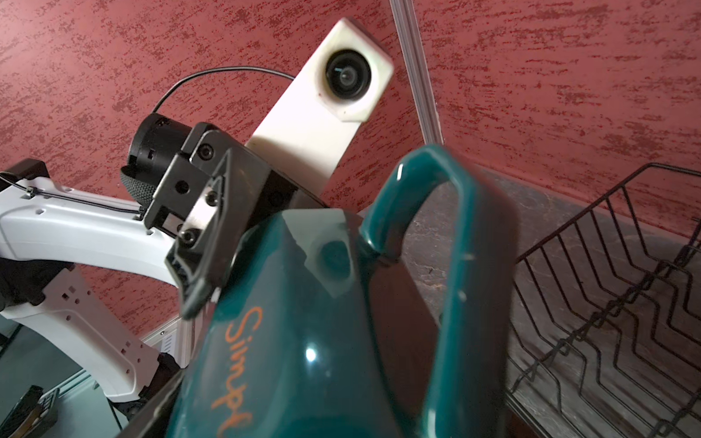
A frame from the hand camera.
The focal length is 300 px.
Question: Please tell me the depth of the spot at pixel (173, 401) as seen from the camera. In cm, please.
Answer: About 8.2 centimetres.

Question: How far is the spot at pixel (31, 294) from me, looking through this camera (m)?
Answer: I'd estimate 0.273 metres.

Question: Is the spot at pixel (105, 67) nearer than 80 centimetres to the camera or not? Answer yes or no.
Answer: yes

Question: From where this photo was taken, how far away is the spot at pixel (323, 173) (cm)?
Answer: Close to 16.7 centimetres.

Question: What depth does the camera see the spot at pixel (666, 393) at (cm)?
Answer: I'd estimate 33.9 centimetres.

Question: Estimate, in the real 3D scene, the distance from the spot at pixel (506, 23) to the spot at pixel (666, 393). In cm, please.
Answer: 50.4 centimetres or so.

